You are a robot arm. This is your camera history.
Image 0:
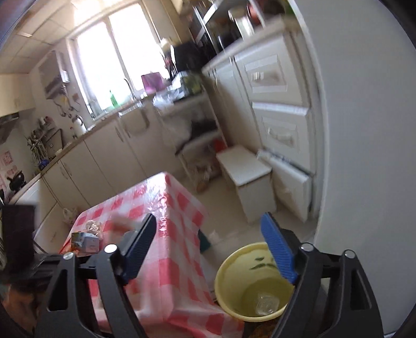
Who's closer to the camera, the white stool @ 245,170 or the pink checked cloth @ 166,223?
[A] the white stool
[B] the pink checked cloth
B
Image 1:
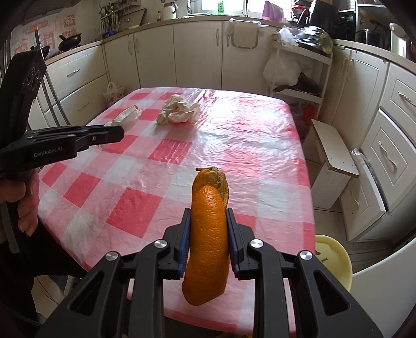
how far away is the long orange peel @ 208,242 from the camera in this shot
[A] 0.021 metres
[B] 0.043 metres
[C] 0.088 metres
C
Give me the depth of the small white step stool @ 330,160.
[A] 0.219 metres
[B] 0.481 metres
B
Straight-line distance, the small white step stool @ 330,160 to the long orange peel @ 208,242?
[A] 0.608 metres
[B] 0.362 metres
A
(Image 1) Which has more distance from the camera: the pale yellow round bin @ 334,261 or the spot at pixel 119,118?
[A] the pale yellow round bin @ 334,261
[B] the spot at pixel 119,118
A
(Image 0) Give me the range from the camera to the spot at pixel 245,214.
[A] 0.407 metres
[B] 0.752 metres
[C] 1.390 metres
B
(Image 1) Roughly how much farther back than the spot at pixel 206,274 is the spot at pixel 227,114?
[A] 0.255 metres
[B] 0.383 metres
A
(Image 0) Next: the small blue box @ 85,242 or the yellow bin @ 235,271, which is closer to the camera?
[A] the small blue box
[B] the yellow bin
A
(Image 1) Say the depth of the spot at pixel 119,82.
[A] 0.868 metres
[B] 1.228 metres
B
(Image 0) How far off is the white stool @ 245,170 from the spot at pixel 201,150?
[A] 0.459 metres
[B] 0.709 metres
B
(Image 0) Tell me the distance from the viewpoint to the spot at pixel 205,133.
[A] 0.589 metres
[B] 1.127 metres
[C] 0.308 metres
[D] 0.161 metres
B
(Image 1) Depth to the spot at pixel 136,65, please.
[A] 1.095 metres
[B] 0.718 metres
A
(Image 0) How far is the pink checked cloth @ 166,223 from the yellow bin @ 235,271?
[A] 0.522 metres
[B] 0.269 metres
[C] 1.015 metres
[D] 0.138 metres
B
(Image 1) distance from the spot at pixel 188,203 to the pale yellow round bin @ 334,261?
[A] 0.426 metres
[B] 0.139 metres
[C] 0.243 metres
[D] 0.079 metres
A
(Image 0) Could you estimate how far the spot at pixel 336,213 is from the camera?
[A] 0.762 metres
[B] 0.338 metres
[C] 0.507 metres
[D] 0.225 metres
D
